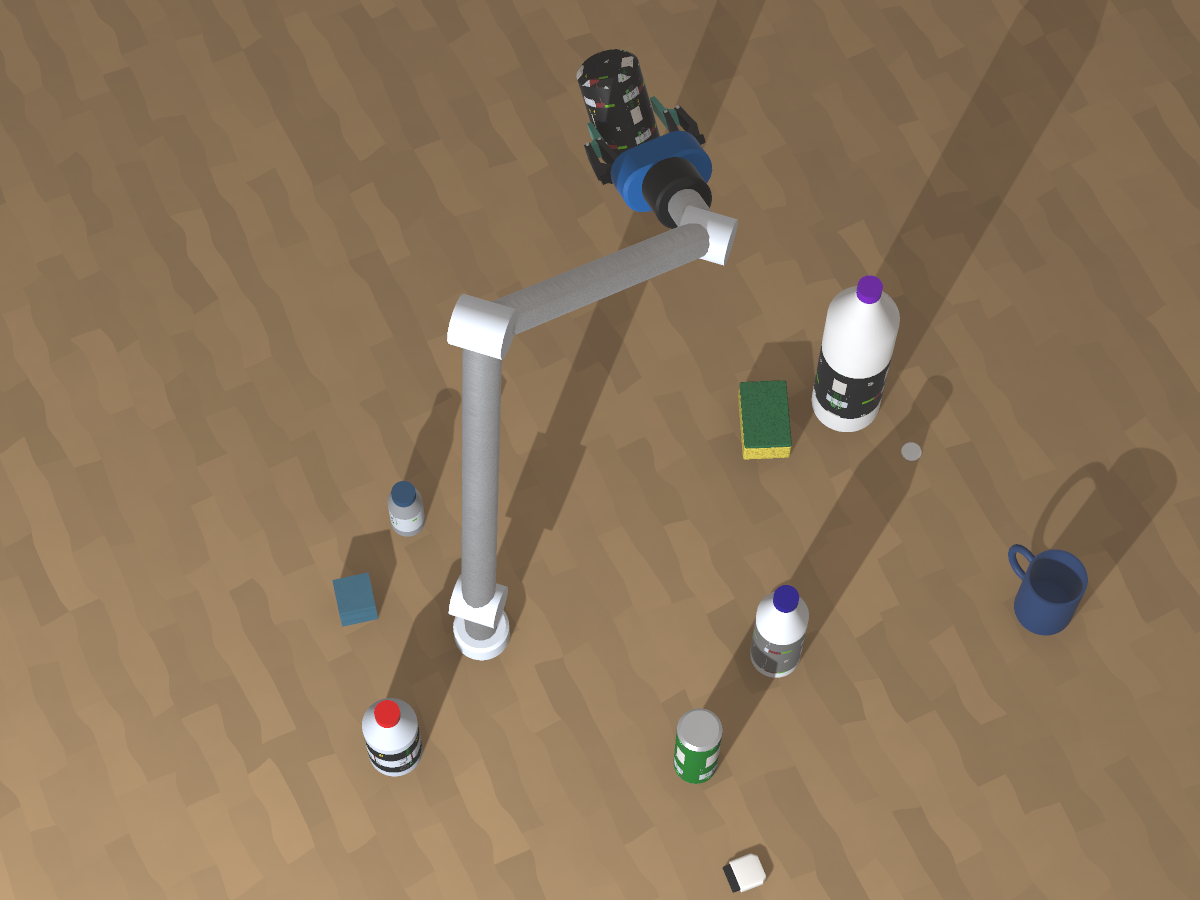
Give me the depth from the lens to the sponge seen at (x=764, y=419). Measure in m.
3.20 m.

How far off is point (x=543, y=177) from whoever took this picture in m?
3.39 m.

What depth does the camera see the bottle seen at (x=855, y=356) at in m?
3.04 m.

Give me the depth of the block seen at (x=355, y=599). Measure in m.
3.09 m.

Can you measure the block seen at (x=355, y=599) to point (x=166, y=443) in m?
0.35 m.

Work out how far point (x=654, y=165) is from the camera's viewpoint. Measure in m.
2.84 m.

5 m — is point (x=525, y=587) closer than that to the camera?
Yes.

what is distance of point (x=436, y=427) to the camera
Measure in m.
3.23 m.

